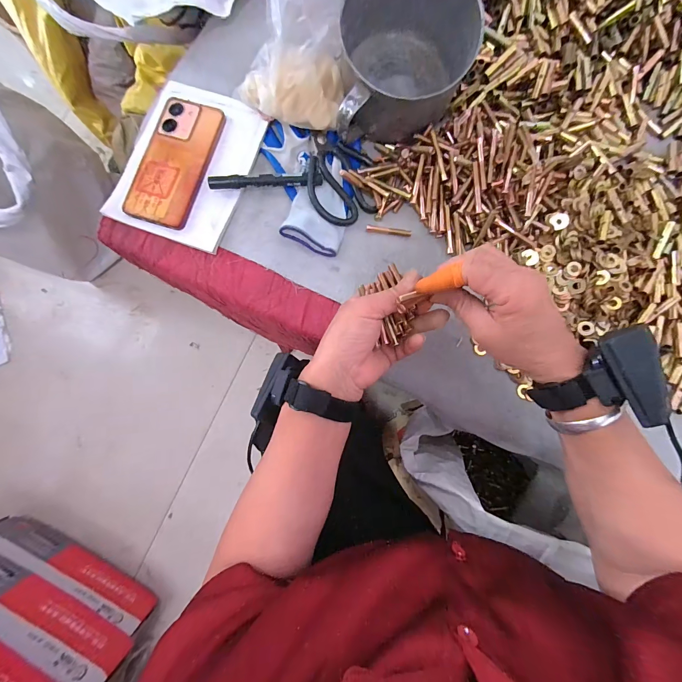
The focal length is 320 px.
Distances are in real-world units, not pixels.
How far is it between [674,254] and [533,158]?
20.9 centimetres

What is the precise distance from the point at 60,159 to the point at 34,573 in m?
0.76

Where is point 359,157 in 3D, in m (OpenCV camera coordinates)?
(0.023, -0.231, 0.408)

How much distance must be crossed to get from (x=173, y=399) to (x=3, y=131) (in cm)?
57.1

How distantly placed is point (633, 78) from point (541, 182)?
0.691ft

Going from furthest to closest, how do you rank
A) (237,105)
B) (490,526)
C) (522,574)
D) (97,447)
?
(97,447)
(237,105)
(490,526)
(522,574)

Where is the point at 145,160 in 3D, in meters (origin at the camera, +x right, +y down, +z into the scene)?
(-0.239, -0.220, 0.394)

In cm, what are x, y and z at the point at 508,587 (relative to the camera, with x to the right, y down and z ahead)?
(13.1, 19.3, 25.4)

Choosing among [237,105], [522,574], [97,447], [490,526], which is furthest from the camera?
[97,447]

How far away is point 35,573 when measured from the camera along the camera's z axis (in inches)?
22.70

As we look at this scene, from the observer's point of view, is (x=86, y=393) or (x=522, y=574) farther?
(x=86, y=393)

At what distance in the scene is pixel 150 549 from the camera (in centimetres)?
71.2

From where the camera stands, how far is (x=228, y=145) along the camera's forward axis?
0.40 meters

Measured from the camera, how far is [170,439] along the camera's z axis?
31.05 inches

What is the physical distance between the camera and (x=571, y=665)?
0.619 ft

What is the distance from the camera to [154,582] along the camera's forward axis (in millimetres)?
697

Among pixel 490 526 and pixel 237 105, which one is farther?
pixel 237 105

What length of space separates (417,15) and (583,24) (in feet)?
0.71

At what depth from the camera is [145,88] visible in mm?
587

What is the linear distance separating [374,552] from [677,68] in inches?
27.07

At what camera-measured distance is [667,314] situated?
389mm

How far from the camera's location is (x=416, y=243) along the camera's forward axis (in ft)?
1.33

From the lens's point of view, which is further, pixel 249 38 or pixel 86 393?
pixel 86 393
